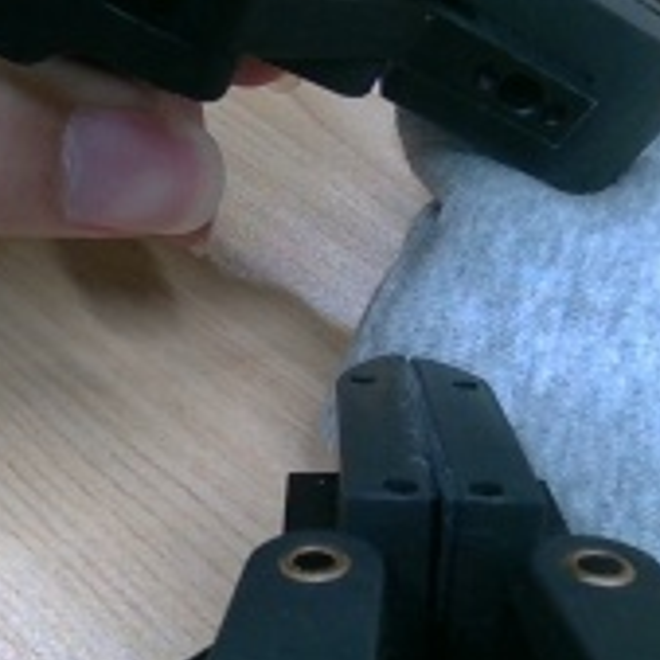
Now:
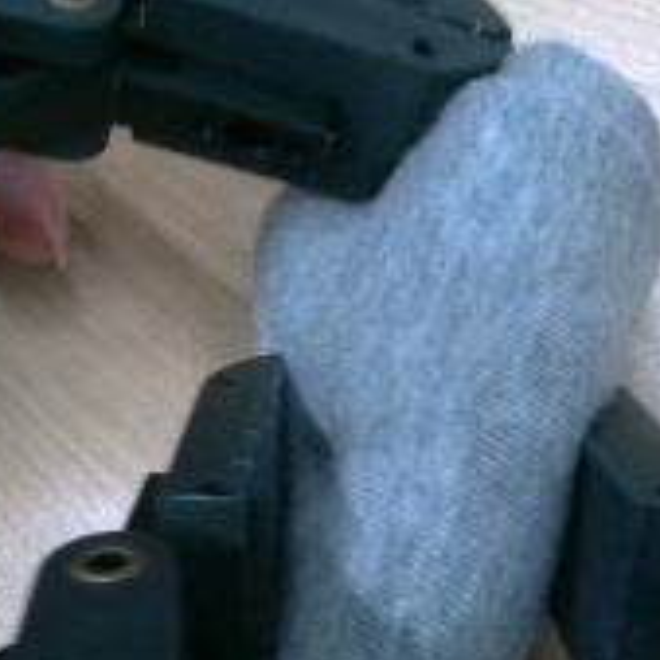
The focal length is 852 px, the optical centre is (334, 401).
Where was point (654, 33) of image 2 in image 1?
hidden
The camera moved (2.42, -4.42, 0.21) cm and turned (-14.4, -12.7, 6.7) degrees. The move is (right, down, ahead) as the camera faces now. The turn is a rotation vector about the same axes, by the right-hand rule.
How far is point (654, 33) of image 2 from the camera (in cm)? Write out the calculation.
Same point in image 1: hidden, so can't triangulate
Depth by eye ≈ 12.9 cm
